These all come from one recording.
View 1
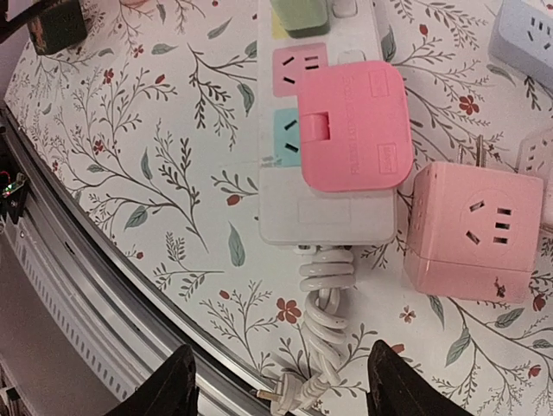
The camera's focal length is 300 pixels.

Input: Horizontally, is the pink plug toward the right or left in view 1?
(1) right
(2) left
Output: (1) right
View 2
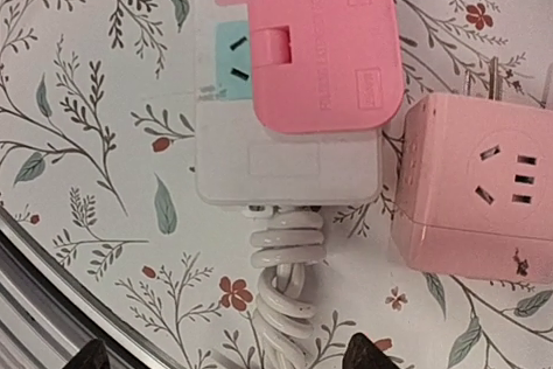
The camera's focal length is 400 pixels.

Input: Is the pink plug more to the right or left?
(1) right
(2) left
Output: (1) right
